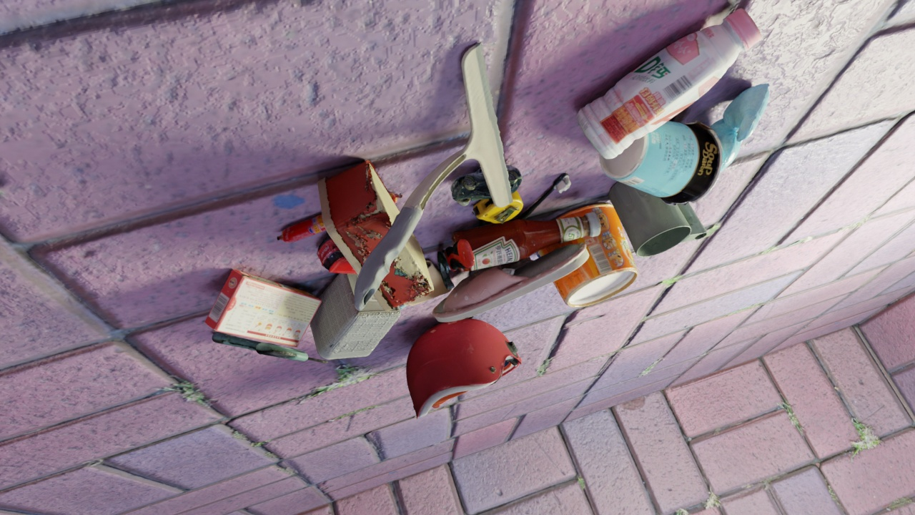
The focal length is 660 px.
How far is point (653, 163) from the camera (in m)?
0.76
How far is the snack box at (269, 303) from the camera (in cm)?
87.1
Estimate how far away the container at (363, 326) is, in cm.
94.6
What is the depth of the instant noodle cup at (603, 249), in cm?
102.4
